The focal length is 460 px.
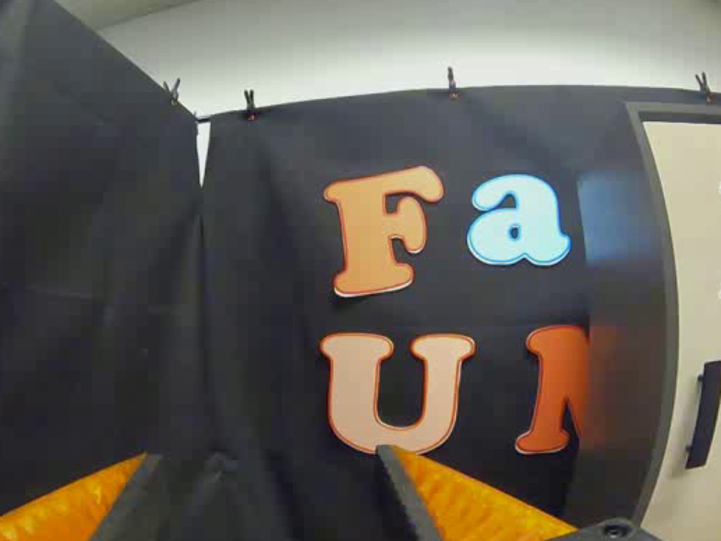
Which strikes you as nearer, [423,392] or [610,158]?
[610,158]

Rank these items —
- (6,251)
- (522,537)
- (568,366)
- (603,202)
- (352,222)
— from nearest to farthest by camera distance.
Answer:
(522,537)
(6,251)
(603,202)
(568,366)
(352,222)

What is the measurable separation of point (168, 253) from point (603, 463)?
1.001 m

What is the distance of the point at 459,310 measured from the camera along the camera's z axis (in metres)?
0.948

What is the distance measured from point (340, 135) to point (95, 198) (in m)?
0.658

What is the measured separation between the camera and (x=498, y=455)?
2.750 feet

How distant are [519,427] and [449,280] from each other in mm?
391

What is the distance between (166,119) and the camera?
983 mm

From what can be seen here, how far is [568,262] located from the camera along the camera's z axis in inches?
35.99

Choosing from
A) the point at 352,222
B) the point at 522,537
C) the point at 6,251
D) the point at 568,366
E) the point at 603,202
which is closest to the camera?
the point at 522,537

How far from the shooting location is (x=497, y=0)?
1.668 m

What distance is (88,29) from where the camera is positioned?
66.0 cm

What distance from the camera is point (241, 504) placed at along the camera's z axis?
0.917 meters

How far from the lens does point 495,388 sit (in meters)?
0.880

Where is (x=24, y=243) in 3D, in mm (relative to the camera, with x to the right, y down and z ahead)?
(-507, -43, 538)

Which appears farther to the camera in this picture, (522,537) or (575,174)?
(575,174)

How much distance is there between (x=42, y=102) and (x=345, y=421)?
3.133 feet

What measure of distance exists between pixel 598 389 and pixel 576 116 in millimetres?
767

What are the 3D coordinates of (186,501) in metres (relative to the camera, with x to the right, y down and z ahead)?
(-0.357, 0.596, 0.819)

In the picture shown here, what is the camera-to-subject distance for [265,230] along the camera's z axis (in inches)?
43.43

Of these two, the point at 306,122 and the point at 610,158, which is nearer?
the point at 610,158

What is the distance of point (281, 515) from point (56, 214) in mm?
942

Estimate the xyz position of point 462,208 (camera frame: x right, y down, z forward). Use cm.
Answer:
(24.0, -15.9, 100.9)
